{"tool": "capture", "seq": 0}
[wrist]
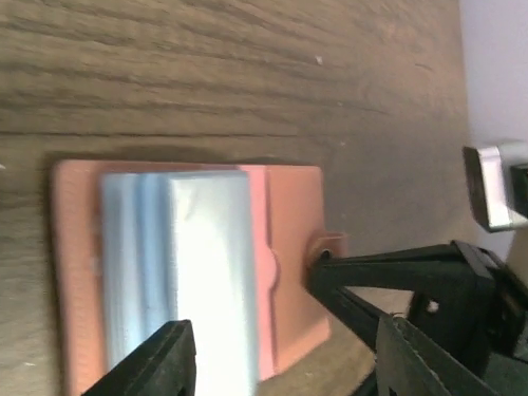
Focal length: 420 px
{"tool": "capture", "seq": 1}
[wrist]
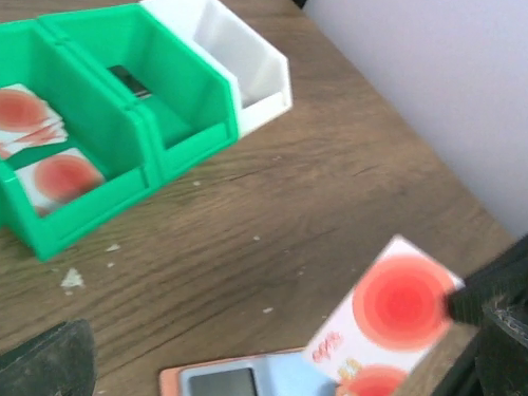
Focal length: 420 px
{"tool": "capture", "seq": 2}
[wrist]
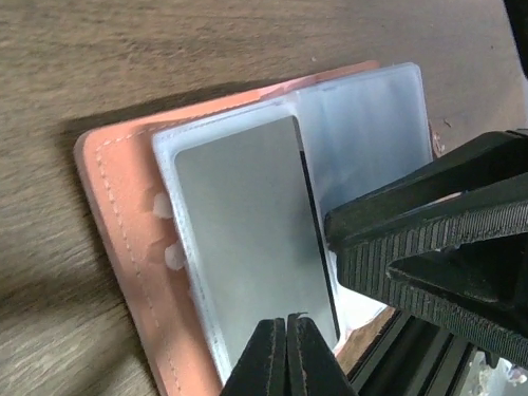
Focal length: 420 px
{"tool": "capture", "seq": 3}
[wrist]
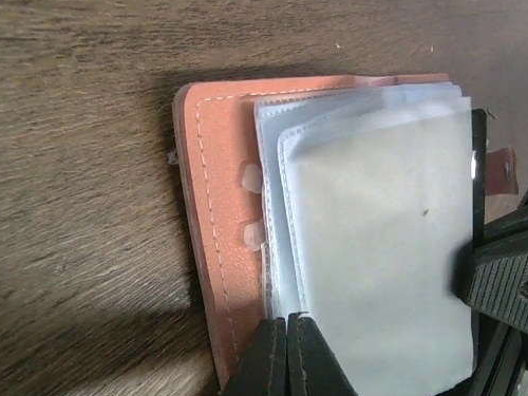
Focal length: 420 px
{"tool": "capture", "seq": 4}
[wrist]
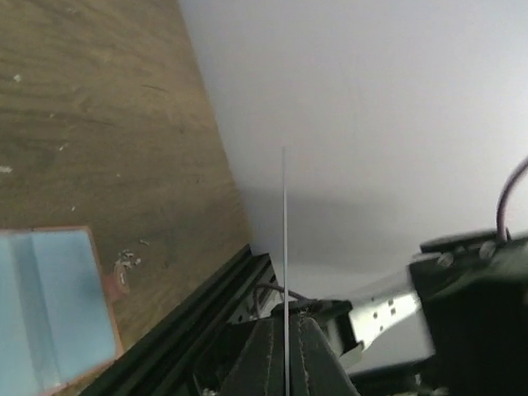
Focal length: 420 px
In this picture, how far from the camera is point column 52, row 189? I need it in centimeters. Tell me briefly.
Maybe 31.1 cm.

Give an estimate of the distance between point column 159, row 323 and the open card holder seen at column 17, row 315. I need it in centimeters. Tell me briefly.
Roughly 16.4 cm in a straight line.

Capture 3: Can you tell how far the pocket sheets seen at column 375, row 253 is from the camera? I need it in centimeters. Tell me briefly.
Roughly 10.4 cm from the viewpoint.

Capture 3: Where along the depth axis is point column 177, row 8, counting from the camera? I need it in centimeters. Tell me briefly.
It's 8.6 cm away.

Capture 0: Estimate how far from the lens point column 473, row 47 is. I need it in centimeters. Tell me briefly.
Looks like 63.3 cm.

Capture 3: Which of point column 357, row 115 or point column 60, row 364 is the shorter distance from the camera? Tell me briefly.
It looks like point column 60, row 364 is nearer.

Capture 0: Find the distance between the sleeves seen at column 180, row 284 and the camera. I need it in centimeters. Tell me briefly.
Estimated at 14.9 cm.

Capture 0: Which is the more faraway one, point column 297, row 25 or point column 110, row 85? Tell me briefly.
Looks like point column 297, row 25.

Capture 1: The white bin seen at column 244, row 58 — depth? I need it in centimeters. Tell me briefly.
I'd say 55.3 cm.

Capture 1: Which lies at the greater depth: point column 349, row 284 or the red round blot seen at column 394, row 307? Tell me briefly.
point column 349, row 284

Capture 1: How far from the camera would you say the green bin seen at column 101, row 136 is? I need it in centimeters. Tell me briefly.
Roughly 38.3 cm.

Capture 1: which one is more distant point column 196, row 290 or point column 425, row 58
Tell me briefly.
Point column 425, row 58 is the more distant one.

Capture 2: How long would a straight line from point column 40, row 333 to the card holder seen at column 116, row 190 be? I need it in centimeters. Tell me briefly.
Estimated: 3.3 cm.

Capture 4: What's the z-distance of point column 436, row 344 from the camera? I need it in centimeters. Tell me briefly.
It's roughly 21.4 cm from the lens.

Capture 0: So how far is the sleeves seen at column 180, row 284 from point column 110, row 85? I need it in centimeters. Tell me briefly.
Around 7.5 cm.

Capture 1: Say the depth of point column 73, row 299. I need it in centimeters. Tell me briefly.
Its depth is about 32.2 cm.

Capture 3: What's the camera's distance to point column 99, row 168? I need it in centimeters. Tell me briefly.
Somewhere near 7.4 cm.

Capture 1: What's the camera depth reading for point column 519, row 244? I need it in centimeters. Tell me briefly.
21.0 cm.

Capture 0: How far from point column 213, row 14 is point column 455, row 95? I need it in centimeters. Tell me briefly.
They're about 46.2 cm apart.

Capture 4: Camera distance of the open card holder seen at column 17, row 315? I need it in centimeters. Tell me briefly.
24.5 cm from the camera.

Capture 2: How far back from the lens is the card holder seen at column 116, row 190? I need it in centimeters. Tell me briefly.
9.3 cm or so.

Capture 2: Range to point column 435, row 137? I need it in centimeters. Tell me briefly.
Maybe 26.7 cm.

